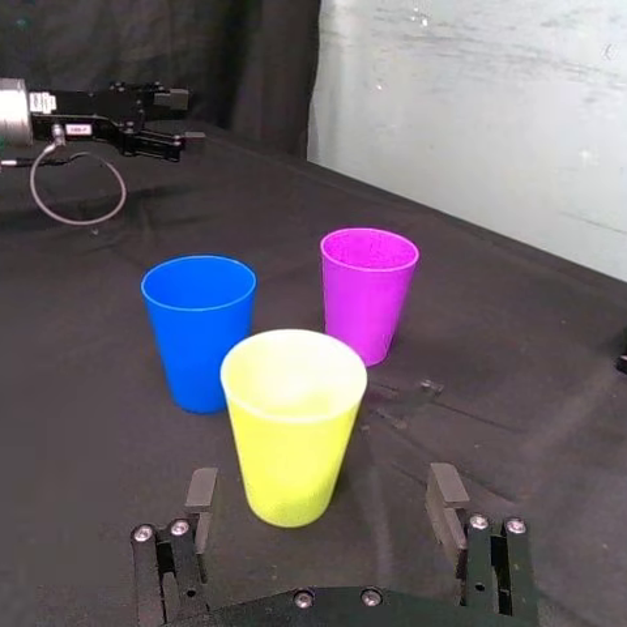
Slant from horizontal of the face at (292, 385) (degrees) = 74
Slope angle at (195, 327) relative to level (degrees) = 82
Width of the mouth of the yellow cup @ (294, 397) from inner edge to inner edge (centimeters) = 5.9
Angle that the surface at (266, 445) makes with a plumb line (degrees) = 8
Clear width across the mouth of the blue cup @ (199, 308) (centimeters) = 6.1
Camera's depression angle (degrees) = 33
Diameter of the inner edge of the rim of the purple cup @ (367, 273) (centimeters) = 6.4
